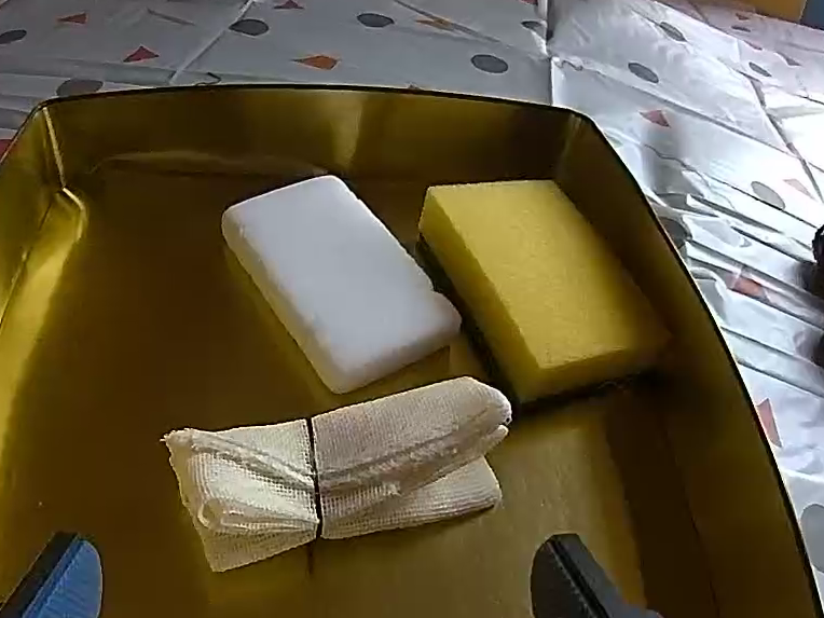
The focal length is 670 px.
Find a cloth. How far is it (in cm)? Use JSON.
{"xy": [392, 462], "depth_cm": 19.9}
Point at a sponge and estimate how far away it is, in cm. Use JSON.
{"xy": [559, 311], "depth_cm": 23.7}
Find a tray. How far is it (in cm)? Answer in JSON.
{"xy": [92, 316], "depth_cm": 26.9}
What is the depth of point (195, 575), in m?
0.202
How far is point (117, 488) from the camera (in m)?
0.220
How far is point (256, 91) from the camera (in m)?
0.300
